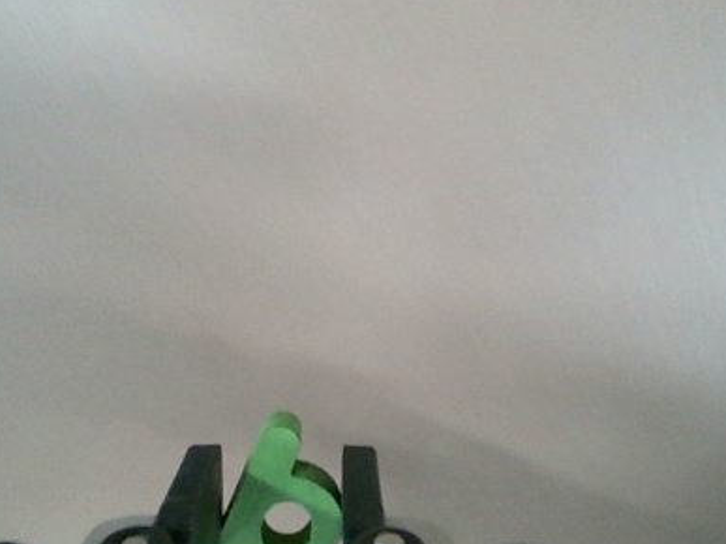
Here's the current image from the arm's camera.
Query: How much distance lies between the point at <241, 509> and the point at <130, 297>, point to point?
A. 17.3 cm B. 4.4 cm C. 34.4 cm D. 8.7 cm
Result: D.
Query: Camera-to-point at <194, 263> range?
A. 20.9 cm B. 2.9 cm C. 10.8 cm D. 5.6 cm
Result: A.
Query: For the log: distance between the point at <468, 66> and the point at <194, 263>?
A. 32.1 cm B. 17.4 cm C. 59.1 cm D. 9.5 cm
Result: D.
